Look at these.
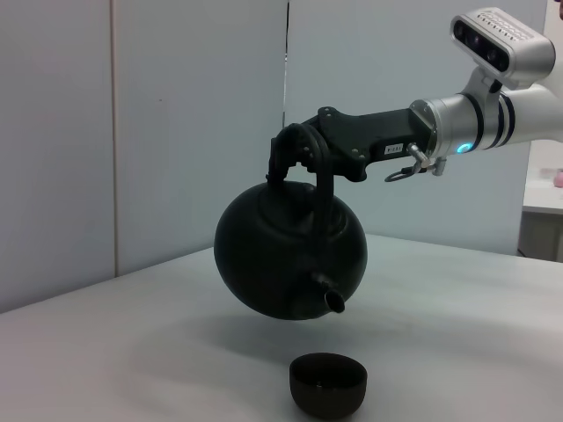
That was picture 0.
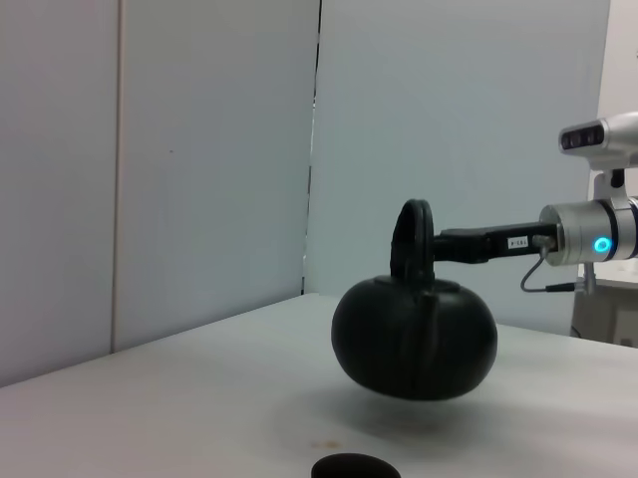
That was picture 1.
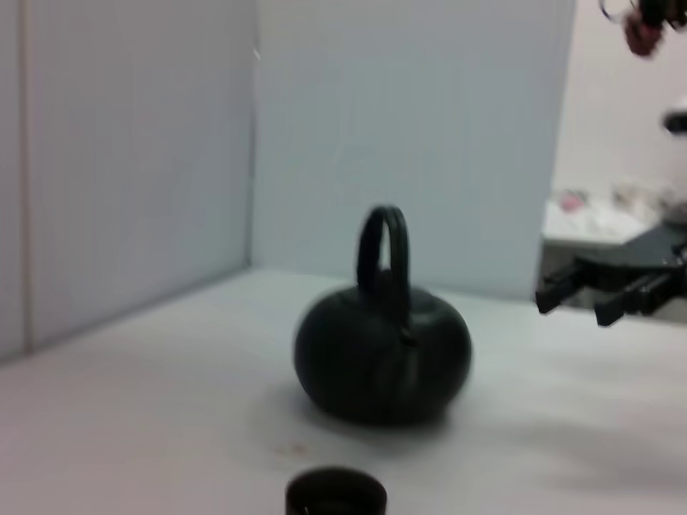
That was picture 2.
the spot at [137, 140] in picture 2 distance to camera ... 67.3 cm
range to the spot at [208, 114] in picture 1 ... 72.0 cm
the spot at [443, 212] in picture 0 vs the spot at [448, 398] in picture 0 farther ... the spot at [443, 212] in picture 0
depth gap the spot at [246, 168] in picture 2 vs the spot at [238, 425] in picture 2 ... 43.9 cm
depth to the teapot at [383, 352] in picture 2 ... 42.3 cm
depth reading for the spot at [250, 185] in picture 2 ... 91.6 cm
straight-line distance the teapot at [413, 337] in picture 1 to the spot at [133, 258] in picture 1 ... 34.0 cm
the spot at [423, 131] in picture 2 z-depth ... 83.7 cm
